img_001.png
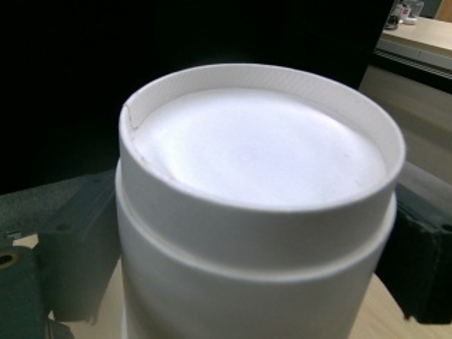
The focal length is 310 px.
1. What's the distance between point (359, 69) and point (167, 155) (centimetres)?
123.9 cm
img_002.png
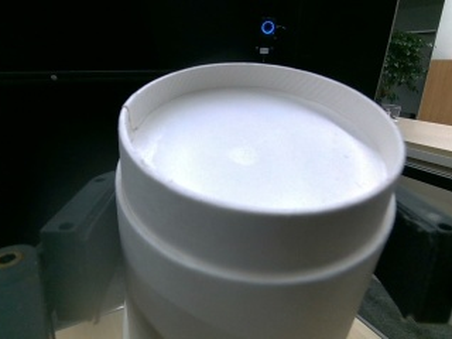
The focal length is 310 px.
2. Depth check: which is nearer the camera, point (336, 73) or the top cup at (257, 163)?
the top cup at (257, 163)
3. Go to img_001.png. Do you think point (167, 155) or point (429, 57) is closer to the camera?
point (167, 155)
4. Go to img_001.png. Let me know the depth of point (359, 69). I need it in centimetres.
114.6 cm
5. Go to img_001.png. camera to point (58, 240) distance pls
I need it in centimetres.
6.4 cm
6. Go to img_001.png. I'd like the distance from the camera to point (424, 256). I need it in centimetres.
7.4 cm
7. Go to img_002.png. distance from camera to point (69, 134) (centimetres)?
108.5 cm
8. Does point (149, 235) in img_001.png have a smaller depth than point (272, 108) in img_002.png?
yes
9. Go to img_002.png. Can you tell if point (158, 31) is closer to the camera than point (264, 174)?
no
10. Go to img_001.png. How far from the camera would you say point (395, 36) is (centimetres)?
133.9 cm
